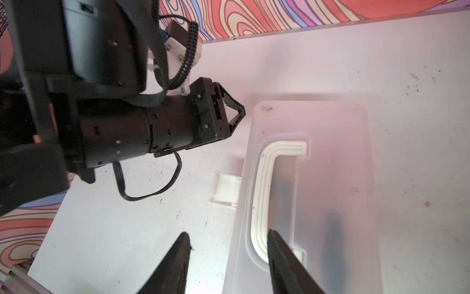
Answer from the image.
Q: For the next grasp on the white handle, shift left or shift right?
A: Right.
Q: How far is it, along the gripper's heading, from the fingertips to the white handle?
A: Approximately 0.106 meters.
